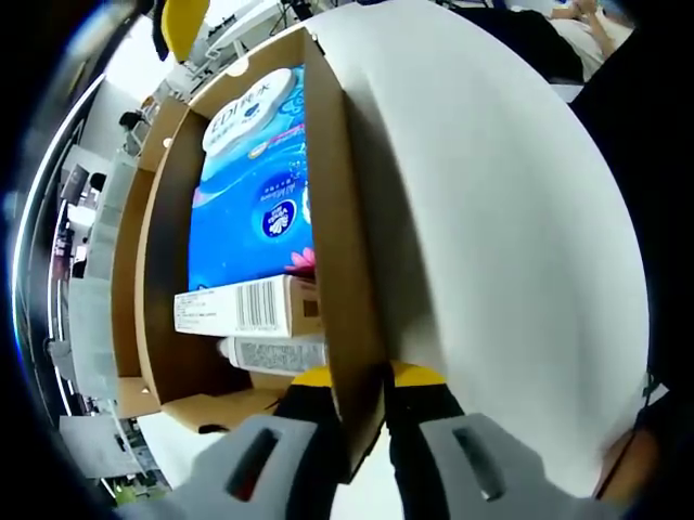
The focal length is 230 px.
1. I'd like to know which is nearer the camera: point (316, 117) or point (538, 231). Reply in plain English.
Of point (316, 117) and point (538, 231), the shallower in depth is point (316, 117).
2. distance from camera to point (339, 215)? Roughly is fine. Reply in plain English.
From the lens, point (339, 215) is about 11 cm away.
3. Going by depth from the camera, is point (275, 204) the nearer one relative to point (239, 160)? Yes or no?
yes
4. Let me know whether point (216, 92) is farther from the camera than 6.6 cm. Yes or no?
yes
5. Camera-to-point (423, 155) range? Roughly is fine. Reply in plain English.
Point (423, 155) is at a depth of 16 cm.
6. Point (216, 92) and point (339, 215): distance? Roughly is fine. Reply in plain English.
The distance from point (216, 92) to point (339, 215) is 21 cm.
